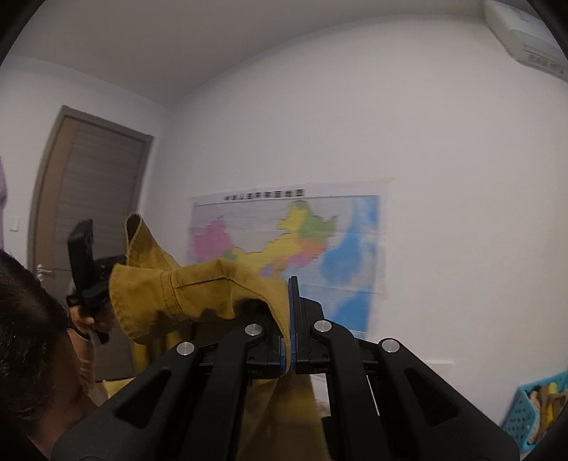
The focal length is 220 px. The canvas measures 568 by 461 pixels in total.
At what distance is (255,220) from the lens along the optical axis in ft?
2.72

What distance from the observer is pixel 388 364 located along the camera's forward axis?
0.06 metres

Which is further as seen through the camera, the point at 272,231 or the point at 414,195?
the point at 272,231

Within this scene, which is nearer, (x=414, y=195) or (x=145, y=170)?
(x=414, y=195)

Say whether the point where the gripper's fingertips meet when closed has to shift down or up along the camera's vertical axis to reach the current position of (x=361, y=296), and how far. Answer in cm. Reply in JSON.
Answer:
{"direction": "down", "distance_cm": 15.0}

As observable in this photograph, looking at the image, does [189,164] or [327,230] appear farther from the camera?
[189,164]

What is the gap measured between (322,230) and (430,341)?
1.576 ft

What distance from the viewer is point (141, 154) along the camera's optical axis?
133.4cm

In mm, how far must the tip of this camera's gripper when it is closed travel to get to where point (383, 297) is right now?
523

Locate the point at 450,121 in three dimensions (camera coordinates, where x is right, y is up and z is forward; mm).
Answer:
(498, 338, 460)

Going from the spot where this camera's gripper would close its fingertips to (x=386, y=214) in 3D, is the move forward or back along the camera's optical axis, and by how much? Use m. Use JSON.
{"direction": "forward", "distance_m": 0.444}

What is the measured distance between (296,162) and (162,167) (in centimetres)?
120.4

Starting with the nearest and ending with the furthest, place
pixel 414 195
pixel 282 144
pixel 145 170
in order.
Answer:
pixel 414 195
pixel 282 144
pixel 145 170

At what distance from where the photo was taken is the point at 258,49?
3.181 feet

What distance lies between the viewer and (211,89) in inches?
46.98

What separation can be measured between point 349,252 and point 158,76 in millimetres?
1672

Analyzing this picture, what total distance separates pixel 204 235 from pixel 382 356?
1.04m

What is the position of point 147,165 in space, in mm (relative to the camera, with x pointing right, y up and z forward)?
(-1092, 520, 1408)

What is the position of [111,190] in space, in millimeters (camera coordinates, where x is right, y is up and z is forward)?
(-1281, 304, 1190)

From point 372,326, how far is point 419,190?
1.353ft

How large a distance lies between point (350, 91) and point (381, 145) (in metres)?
0.26

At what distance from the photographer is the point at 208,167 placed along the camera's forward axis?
105.2cm

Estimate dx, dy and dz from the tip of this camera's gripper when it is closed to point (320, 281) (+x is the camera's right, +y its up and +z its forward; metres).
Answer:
(0.102, -0.117, 0.535)

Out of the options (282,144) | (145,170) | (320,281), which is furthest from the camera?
(145,170)

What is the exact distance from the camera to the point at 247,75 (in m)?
1.00

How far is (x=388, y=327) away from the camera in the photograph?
21.06 inches

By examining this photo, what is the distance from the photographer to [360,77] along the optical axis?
0.64m
